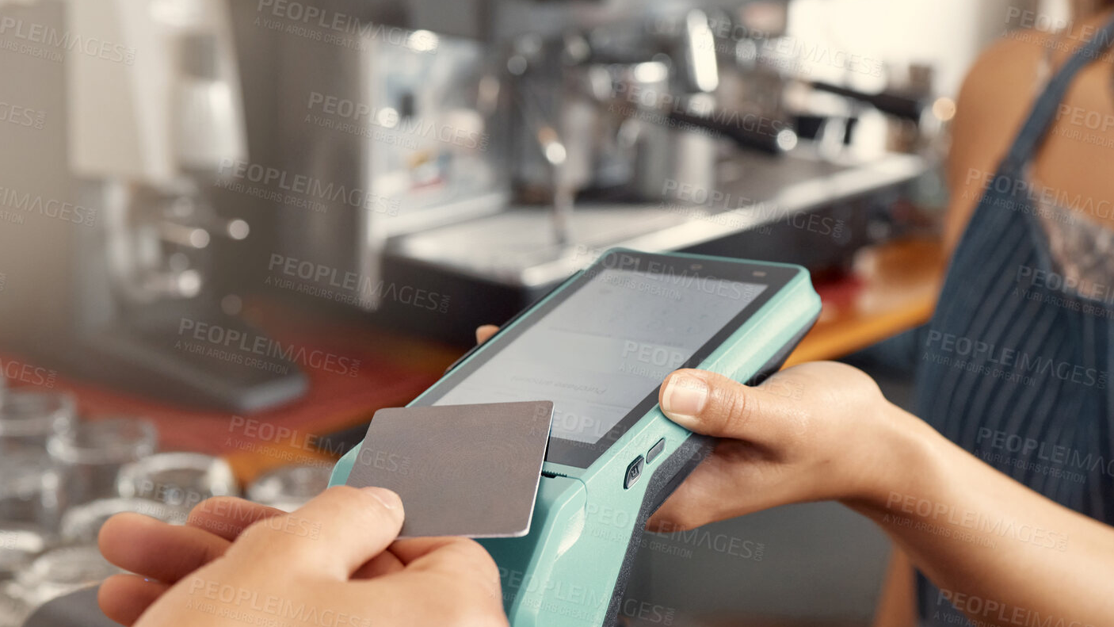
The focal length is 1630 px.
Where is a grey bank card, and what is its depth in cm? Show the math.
Position in the image: (459, 466)
Endpoints: (352, 468), (540, 464)
Size in pixels = √((540 − 352)² + (468 − 464)²) = 188 px
Real size ≈ 7.2 cm
Depth = focal length × real size ÷ size in pixels = 1630 × 7.2 ÷ 188 = 62.4 cm
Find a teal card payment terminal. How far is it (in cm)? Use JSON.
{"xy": [612, 418], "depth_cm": 67.1}
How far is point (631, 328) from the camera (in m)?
0.73
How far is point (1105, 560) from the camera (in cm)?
79.1
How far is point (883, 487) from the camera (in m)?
0.77
